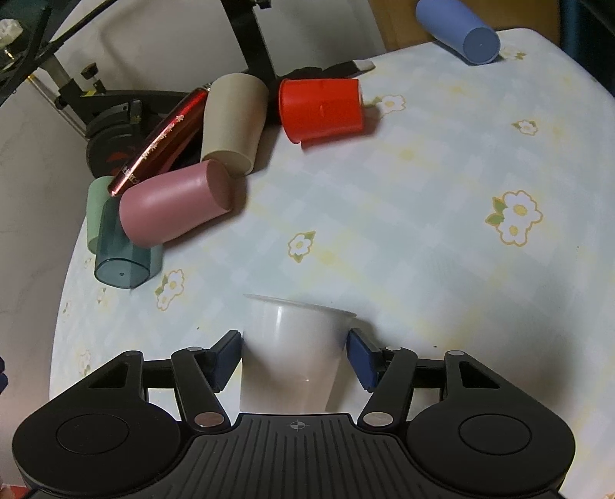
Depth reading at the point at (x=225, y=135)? 242mm
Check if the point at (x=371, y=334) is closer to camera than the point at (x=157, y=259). Yes
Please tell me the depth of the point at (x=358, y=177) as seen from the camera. 221mm
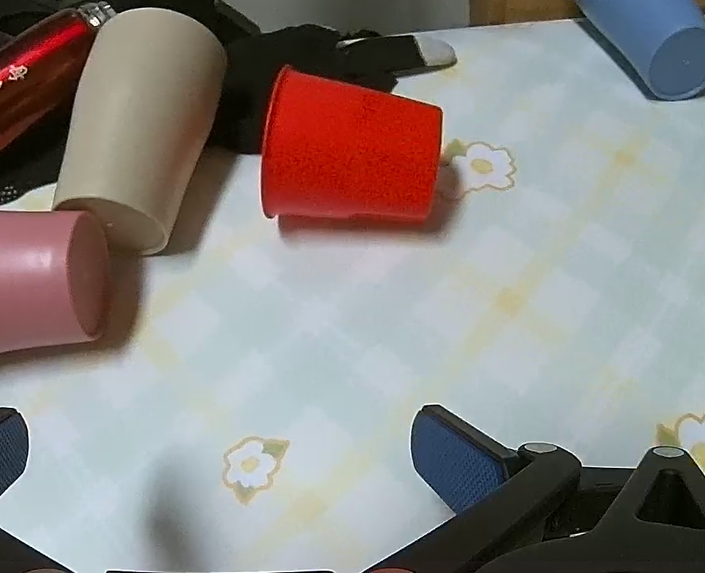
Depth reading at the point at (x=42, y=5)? 616mm
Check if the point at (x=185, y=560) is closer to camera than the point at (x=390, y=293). Yes
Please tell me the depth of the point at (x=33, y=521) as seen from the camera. 187mm
